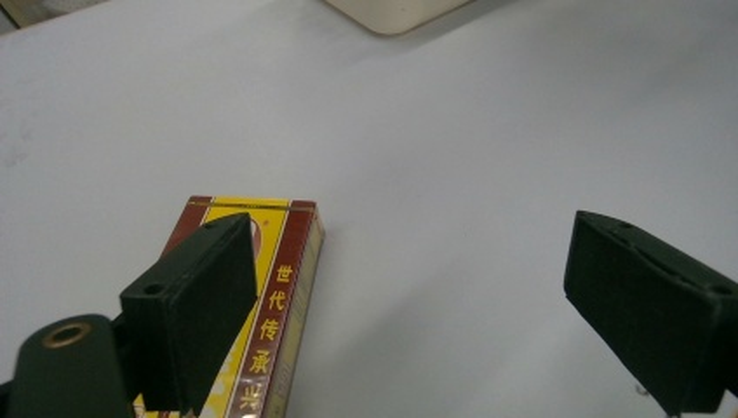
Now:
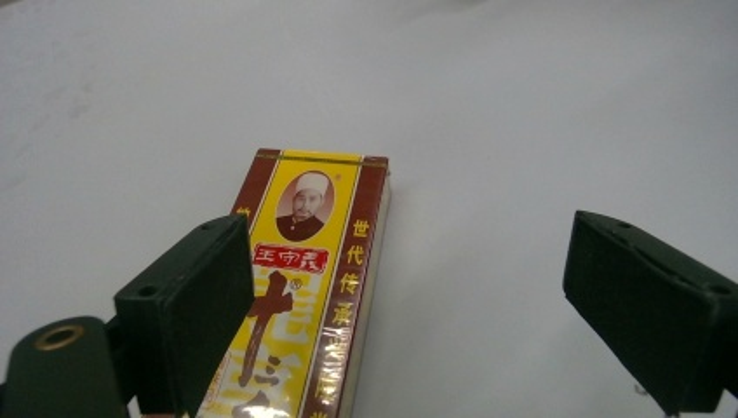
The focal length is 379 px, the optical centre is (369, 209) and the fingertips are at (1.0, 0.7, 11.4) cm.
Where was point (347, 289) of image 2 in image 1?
[266, 336]
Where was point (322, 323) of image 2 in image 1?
[240, 371]
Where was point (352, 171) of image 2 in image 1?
[280, 216]
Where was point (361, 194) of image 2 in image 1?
[287, 238]
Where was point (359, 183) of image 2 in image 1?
[286, 228]
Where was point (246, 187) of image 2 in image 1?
[175, 235]
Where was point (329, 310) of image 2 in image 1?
[248, 358]
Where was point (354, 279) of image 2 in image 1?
[274, 325]
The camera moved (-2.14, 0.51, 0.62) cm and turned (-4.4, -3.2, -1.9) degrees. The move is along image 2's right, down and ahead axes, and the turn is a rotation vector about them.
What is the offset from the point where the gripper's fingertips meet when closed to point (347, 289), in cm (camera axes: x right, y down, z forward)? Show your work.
Match in image 1: (266, 336)
Lens distortion: small
Corrected for the turn = (266, 336) rotated by (4.4, 3.2, 1.9) degrees = (287, 300)
Disparity in x = 287 − 347 = -60 px
Pixels from centre = 287 − 369 = -82 px
Depth = (focal length × move right − pixels from centre × move ahead) ÷ disparity = (379 × (-2.14) − (-82) × 0.62) ÷ (-60) = (-811.06 − (-50.84)) ÷ (-60) = -760.22 ÷ (-60) = 12.7 cm
Right of the camera = (x − centre x) × depth ÷ focal length = (347 − 369) × 12.7 ÷ 379 = -0.7 cm
Down from the camera = (y − centre y) × depth ÷ focal length = (289 − 209) × 12.7 ÷ 379 = 2.7 cm
From the fingertips = (right, down, depth) − fingertips = (-0.7, 2.7, 12.7) − (1.0, 0.7, 11.4) = (-1.7, 2.0, 1.3) cm
Between the fingers? no
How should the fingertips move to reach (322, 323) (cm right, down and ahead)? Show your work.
Match in image 1: (240, 371)
Lens distortion: small
Corrected for the turn = (240, 371) rotated by (4.4, 3.2, 1.9) degrees = (262, 331)
Disparity in x = 262 − 322 = -60 px
Pixels from centre = 262 − 369 = -107 px
Depth = (focal length × move right − pixels from centre × move ahead) ÷ disparity = (379 × (-2.14) − (-107) × 0.62) ÷ (-60) = (-811.06 − (-66.34)) ÷ (-60) = -744.72 ÷ (-60) = 12.4 cm
Right of the camera = (x − centre x) × depth ÷ focal length = (322 − 369) × 12.4 ÷ 379 = -1.5 cm
Down from the camera = (y − centre y) × depth ÷ focal length = (323 − 209) × 12.4 ÷ 379 = 3.7 cm
From the fingertips = (right, down, depth) − fingertips = (-1.5, 3.7, 12.4) − (1.0, 0.7, 11.4) = (-2.5, 3.0, 1.0) cm
Between the fingers? no
